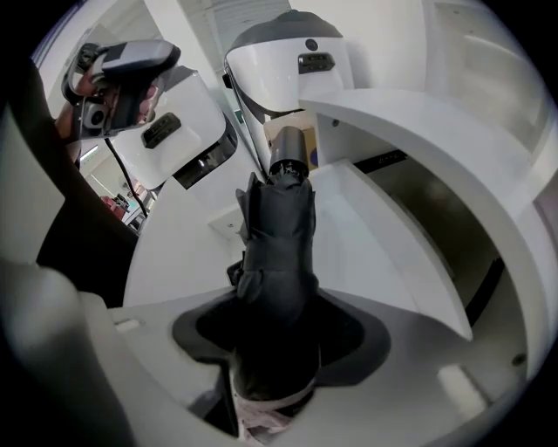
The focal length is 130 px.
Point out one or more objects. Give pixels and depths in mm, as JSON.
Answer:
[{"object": "drawer floor", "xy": [375, 237], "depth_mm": 205}, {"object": "umbrella", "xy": [277, 245], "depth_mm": 89}]

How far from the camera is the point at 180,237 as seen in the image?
0.559 feet

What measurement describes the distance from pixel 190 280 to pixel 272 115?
64.5cm

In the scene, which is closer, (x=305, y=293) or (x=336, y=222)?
(x=305, y=293)

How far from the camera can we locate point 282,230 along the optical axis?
0.091 m

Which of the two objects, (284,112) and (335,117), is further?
(284,112)

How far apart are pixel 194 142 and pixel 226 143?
137 mm

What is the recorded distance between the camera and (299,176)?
0.346 feet

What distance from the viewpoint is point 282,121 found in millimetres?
333

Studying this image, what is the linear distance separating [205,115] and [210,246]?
540 millimetres

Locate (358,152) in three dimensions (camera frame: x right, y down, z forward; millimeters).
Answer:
(172, -153, 240)

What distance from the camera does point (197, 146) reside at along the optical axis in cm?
44.4

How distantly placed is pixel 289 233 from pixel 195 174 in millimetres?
599

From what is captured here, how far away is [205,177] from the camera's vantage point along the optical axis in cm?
52.6

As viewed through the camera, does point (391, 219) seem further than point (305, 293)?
Yes

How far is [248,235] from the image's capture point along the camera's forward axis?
95 millimetres

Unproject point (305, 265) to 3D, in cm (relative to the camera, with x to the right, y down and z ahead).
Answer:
(1.8, 3.0, 8.8)

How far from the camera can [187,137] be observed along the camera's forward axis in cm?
41.1
